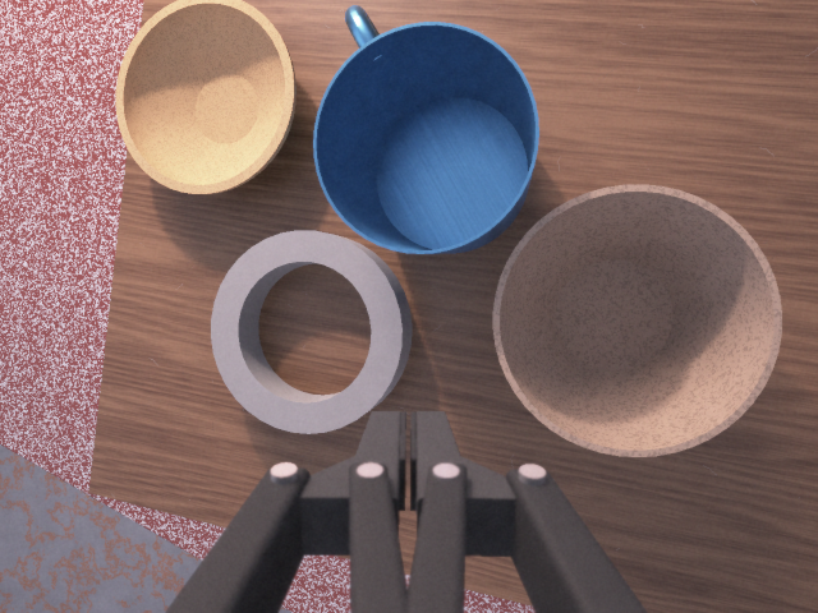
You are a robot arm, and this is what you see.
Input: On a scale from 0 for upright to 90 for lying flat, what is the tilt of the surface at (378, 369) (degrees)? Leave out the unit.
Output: 90
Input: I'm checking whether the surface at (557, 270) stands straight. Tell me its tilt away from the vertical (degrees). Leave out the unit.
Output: 31
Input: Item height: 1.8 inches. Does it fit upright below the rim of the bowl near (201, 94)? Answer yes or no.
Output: no
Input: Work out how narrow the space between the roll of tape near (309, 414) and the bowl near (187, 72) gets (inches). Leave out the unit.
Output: 1.3
